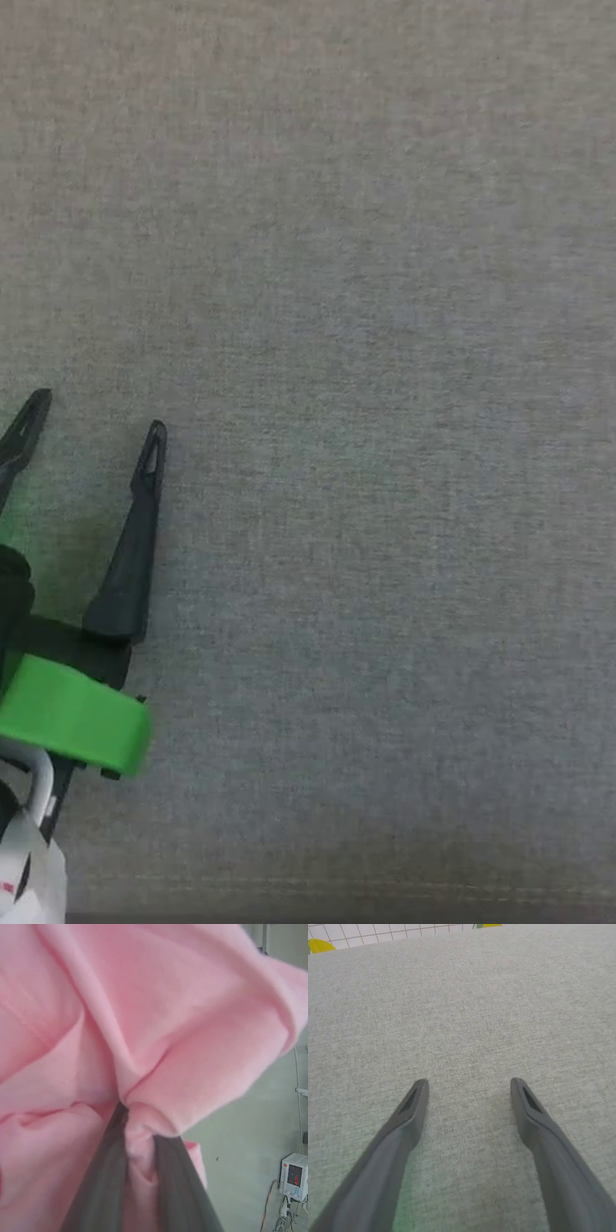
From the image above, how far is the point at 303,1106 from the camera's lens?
1.521 metres

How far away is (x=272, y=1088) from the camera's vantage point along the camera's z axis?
4.421 feet

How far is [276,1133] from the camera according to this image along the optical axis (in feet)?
4.455

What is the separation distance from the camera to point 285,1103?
1400 mm
